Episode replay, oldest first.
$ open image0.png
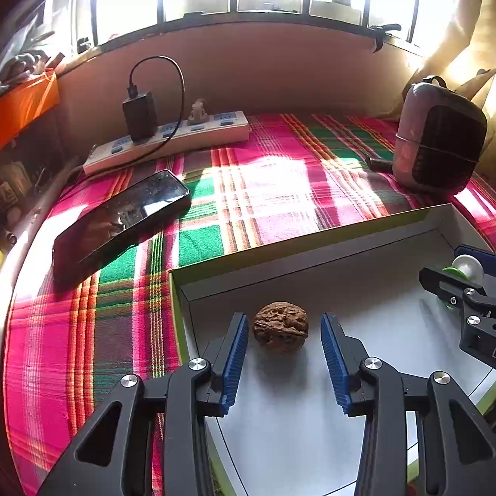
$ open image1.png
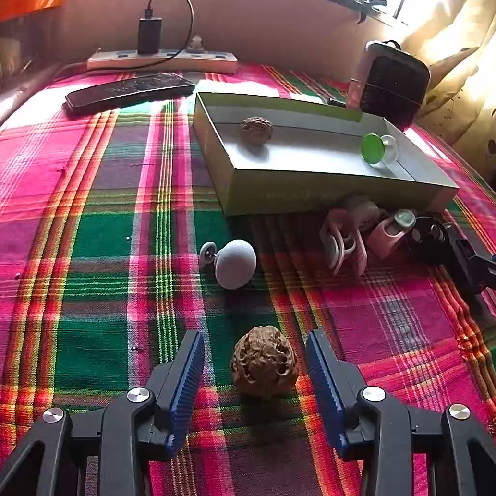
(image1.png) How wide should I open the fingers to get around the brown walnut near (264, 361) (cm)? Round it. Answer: 3 cm
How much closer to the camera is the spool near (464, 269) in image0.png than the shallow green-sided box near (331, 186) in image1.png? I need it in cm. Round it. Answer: 5 cm
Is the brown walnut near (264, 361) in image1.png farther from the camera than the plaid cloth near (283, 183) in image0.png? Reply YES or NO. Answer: NO
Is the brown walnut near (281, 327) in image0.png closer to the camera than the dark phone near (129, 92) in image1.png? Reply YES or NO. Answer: YES
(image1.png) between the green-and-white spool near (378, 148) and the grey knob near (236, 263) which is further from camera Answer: the green-and-white spool
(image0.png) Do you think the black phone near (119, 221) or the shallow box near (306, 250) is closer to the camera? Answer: the shallow box
